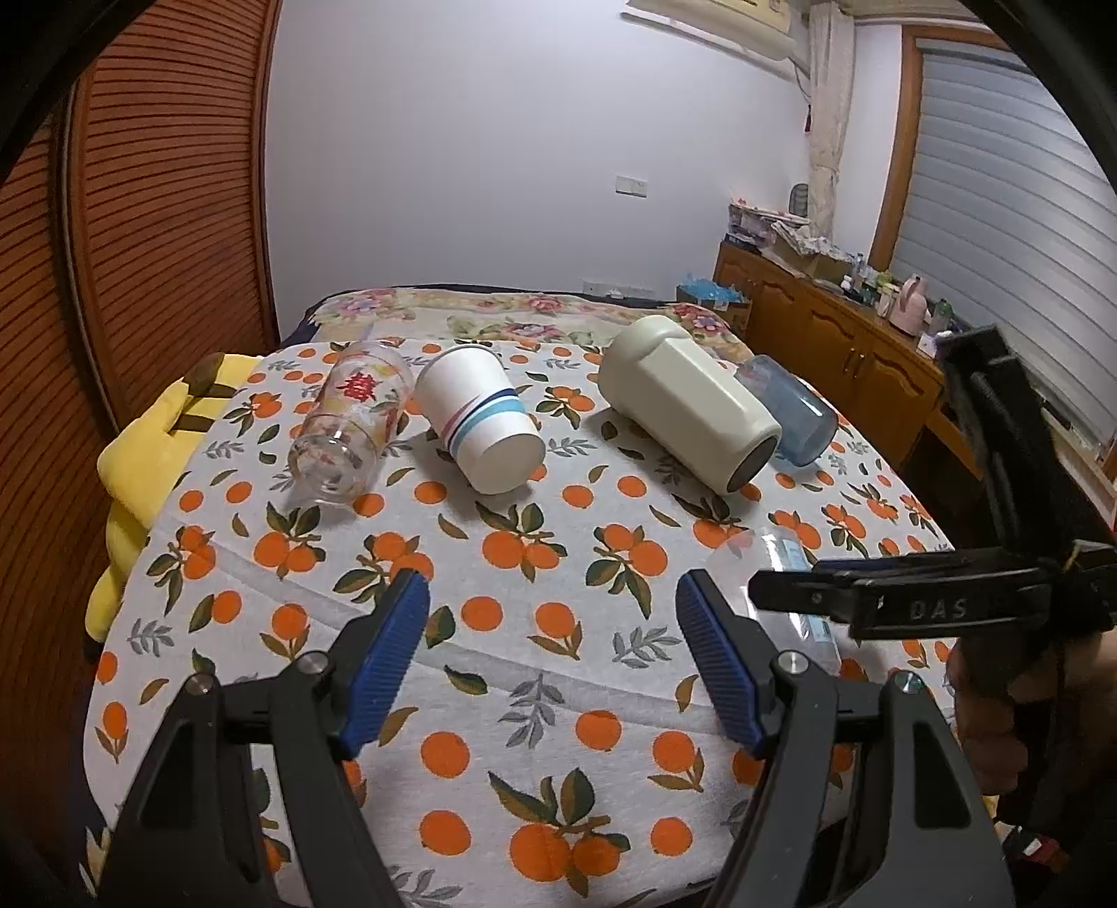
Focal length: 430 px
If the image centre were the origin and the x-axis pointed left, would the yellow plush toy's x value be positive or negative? positive
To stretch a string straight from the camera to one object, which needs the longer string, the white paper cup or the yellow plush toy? the yellow plush toy
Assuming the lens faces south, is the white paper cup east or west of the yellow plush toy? west
